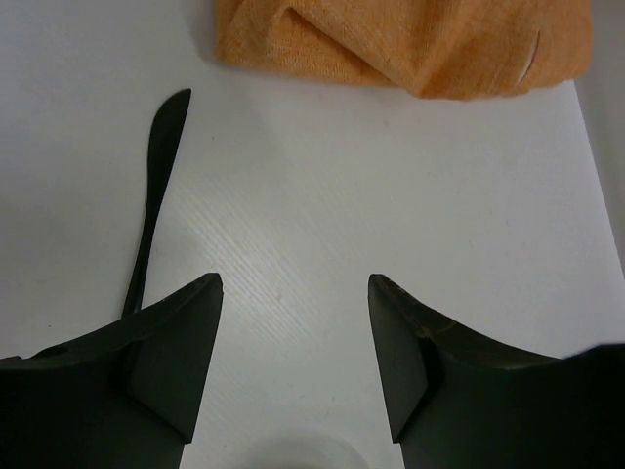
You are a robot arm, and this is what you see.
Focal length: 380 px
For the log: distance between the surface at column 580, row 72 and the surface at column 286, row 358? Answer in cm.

approx. 41.6 cm

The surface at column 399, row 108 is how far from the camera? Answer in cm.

approx. 29.5 cm

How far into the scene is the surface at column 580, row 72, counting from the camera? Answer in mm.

approx. 396 mm

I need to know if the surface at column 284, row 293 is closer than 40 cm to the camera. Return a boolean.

true

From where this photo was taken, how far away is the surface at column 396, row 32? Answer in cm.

approx. 22.8 cm

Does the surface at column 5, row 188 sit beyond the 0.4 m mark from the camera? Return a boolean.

false

